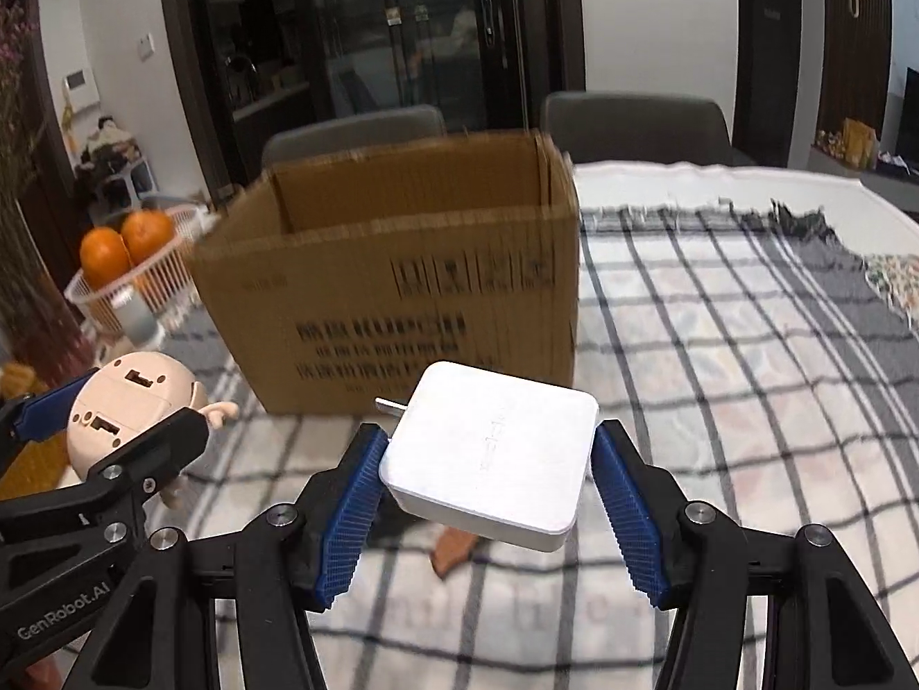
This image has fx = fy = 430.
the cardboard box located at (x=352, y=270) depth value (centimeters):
21
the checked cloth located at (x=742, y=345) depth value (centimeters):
32
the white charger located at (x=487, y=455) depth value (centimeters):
11
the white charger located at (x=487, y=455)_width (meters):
0.05
